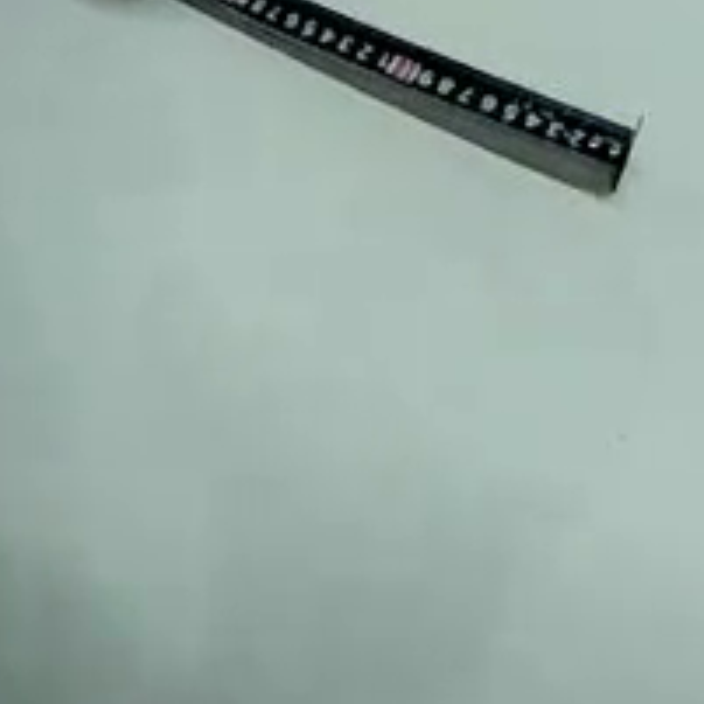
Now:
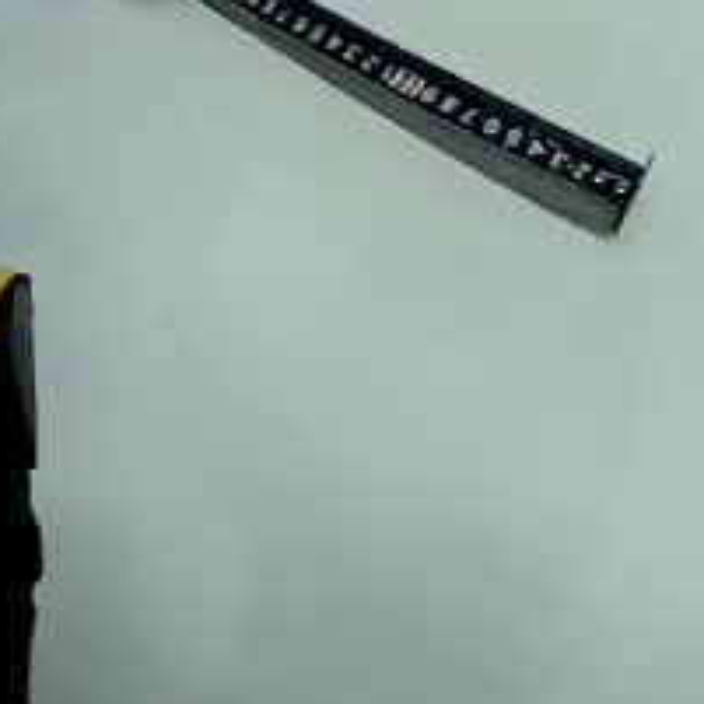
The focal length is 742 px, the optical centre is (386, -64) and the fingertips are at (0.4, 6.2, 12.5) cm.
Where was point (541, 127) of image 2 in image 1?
[535, 101]
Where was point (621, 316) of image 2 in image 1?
[612, 276]
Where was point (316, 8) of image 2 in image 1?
[306, 3]
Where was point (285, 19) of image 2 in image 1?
[275, 16]
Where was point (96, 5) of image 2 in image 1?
[82, 15]
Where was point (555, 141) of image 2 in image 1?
[549, 113]
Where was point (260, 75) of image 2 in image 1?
[254, 71]
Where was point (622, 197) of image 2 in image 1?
[616, 159]
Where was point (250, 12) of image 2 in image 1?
[239, 11]
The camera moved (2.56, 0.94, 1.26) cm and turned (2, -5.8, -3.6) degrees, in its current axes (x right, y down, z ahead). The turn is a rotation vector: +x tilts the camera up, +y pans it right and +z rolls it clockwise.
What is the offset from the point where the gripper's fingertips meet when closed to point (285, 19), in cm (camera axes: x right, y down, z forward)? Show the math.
In image 1: (275, 16)
Lens distortion: small
With the camera's turn undone = (275, 16) rotated by (-2, 5.8, 3.6) degrees = (345, 37)
Parallax in x = 345 - 285 = 60 px
Pixels from centre = 345 - 386 = -41 px
Depth = (focal length · move right - pixels from centre · move ahead) / parallax = (742 · 2.56 - (-41) · 1.26) / 60 = (1899.52 - (-51.66)) / 60 = 1951.18 / 60 = 32.5 cm
Right of the camera = (x - centre x) · depth / focal length = (285 - 386) · 32.5 / 742 = -4.4 cm
Down from the camera = (y - centre y) · depth / focal length = (19 - (-64)) · 32.5 / 742 = 3.6 cm
From the fingertips = (right, down, depth) - fingertips = (-4.4, 3.6, 32.5) - (0.4, 6.2, 12.5) = (-4.8, -2.6, 20.0) cm
Would closing now pinch that exact spot? no
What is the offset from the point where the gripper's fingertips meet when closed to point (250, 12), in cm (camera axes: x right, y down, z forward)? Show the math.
In image 1: (239, 11)
Lens distortion: small
With the camera's turn undone = (239, 11) rotated by (-2, 5.8, 3.6) degrees = (310, 29)
Parallax in x = 310 - 250 = 60 px
Pixels from centre = 310 - 386 = -76 px
Depth = (focal length · move right - pixels from centre · move ahead) / parallax = (742 · 2.56 - (-76) · 1.26) / 60 = (1899.52 - (-95.76)) / 60 = 1995.28 / 60 = 33.3 cm
Right of the camera = (x - centre x) · depth / focal length = (250 - 386) · 33.3 / 742 = -6.1 cm
Down from the camera = (y - centre y) · depth / focal length = (12 - (-64)) · 33.3 / 742 = 3.4 cm
From the fingertips = (right, down, depth) - fingertips = (-6.1, 3.4, 33.3) - (0.4, 6.2, 12.5) = (-6.5, -2.8, 20.8) cm
Would closing now pinch that exact spot? no
